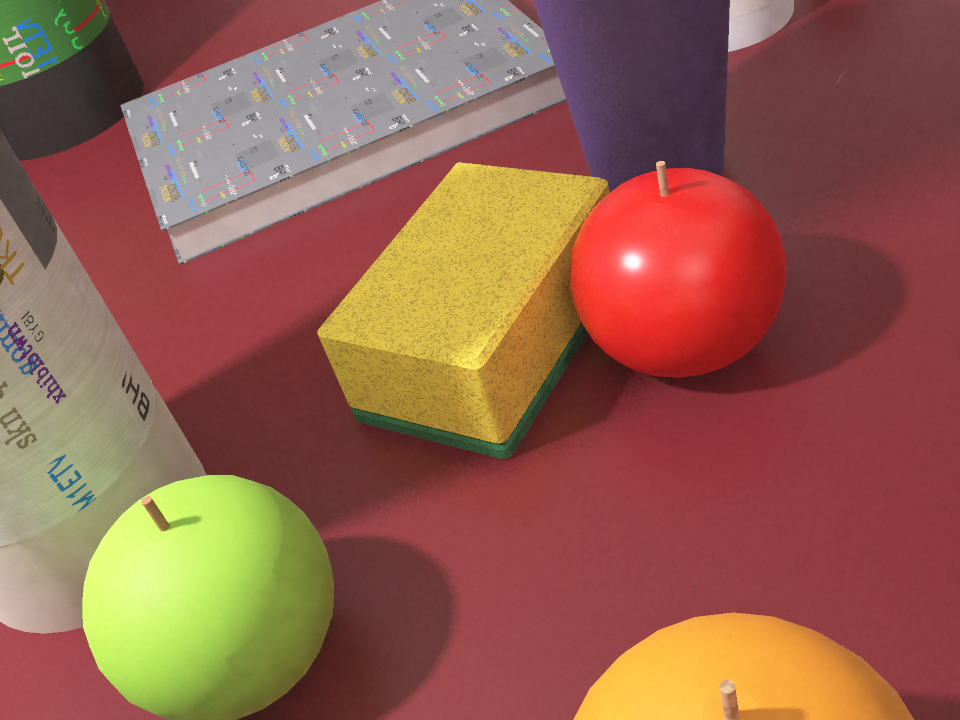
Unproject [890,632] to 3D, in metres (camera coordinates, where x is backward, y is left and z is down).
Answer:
(-0.260, -0.097, 0.064)

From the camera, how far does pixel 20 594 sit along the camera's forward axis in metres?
0.307

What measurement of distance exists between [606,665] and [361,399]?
0.382ft

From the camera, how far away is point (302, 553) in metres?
0.266

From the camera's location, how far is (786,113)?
0.425 metres

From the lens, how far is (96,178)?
1.691ft

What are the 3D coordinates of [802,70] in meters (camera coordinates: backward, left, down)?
(-0.444, -0.130, -0.116)

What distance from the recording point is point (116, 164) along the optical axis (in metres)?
0.521

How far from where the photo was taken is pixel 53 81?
0.524 meters

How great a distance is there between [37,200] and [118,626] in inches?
4.24

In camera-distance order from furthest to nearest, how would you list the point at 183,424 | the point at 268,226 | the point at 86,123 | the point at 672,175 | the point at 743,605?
the point at 86,123 → the point at 268,226 → the point at 183,424 → the point at 672,175 → the point at 743,605

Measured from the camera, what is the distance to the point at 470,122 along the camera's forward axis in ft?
1.507

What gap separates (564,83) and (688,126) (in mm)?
45

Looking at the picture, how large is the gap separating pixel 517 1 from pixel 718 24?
0.696 ft

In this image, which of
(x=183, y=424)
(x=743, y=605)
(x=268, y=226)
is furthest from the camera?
(x=268, y=226)

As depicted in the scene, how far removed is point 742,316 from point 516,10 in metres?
0.253

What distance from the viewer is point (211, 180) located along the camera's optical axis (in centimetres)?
45.2

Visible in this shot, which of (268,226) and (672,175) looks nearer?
(672,175)

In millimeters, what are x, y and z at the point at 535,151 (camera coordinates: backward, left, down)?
(-446, -22, -84)

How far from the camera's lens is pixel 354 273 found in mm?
414

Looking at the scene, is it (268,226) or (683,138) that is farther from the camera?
(268,226)

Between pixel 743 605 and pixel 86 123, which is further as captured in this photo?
pixel 86 123

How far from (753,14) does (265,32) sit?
266mm
